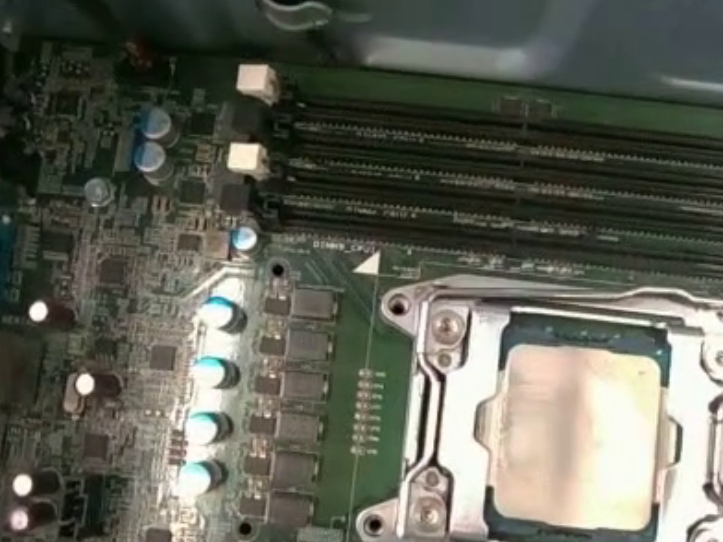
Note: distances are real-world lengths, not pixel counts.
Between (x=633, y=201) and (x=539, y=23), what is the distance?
0.05m

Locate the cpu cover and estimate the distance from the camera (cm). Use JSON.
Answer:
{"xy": [449, 367], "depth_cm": 18.1}

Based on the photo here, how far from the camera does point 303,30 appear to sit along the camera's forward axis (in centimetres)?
19.0

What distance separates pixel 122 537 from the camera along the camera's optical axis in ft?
0.59

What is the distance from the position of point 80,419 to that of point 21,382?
0.02m

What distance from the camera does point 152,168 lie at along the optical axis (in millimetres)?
189

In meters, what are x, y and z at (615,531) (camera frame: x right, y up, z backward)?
(0.061, -0.063, -0.170)

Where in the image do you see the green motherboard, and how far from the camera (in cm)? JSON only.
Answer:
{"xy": [128, 360], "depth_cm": 18.9}

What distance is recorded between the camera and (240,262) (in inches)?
7.58

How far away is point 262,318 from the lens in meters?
0.19

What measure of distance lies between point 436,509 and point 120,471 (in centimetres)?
8.0

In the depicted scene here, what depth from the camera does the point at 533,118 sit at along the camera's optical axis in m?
0.19

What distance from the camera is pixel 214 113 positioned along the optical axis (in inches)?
7.90

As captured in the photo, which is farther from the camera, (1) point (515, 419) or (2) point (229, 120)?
(2) point (229, 120)

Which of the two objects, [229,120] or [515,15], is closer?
[515,15]

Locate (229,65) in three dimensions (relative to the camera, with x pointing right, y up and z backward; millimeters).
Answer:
(-35, 55, -203)

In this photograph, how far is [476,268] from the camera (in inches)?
7.46
